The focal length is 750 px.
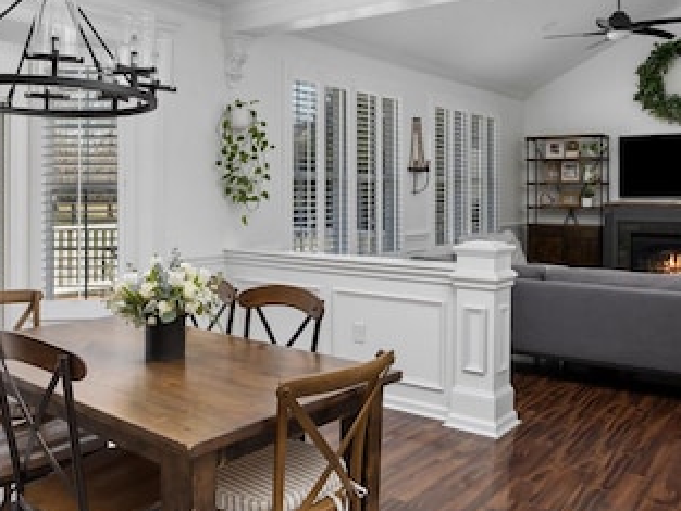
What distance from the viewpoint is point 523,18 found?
725cm

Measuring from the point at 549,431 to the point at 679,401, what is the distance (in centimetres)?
119

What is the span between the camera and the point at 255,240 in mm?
5641

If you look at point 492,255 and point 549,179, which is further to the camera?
point 549,179

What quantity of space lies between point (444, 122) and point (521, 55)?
47.4 inches

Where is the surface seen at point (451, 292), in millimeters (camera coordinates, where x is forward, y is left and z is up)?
(4407, -643, -214)

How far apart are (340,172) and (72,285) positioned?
2.68m

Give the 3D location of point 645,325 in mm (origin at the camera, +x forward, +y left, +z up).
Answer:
(4862, -1929, -440)

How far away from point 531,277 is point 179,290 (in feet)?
11.2

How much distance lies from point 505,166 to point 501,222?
0.73m

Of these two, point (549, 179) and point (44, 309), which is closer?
point (44, 309)

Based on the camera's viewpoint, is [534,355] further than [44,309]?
Yes

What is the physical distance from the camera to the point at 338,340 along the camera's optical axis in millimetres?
4915

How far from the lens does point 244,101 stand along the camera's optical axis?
5466mm

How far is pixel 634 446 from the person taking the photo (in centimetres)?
408

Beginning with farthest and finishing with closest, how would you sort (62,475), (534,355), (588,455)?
(534,355) → (588,455) → (62,475)

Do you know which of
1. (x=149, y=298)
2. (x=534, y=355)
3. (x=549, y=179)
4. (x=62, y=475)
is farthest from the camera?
(x=549, y=179)

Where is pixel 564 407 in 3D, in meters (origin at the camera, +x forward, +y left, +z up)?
(4.74, -1.39, -0.95)

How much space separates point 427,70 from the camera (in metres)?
7.63

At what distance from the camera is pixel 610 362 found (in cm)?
504

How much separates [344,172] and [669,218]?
429 cm

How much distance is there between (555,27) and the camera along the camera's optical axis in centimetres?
786

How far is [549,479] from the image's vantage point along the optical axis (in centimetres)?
360
